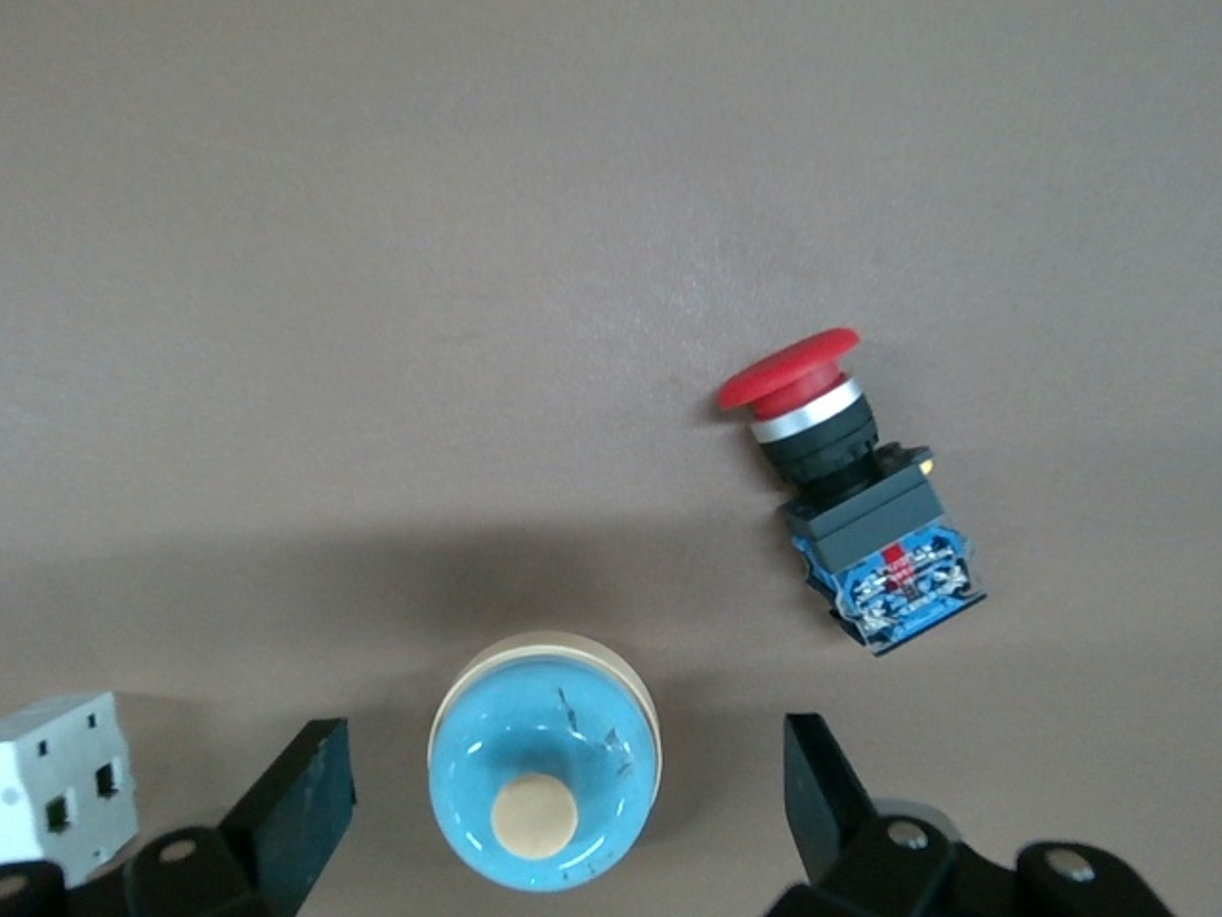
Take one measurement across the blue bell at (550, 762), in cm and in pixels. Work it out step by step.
True span: about 5.9 cm
Endpoints: (428, 762), (661, 762)
Span in pixels = 661 - 428 = 233 px
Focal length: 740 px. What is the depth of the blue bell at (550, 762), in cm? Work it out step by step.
Depth = focal length * true span / span in pixels = 740 * 5.9 / 233 = 18.7 cm
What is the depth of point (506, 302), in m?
0.20
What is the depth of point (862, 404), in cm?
18.0
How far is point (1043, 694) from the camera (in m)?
0.21
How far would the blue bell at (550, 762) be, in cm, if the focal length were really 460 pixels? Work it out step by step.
Depth = focal length * true span / span in pixels = 460 * 5.9 / 233 = 11.6 cm
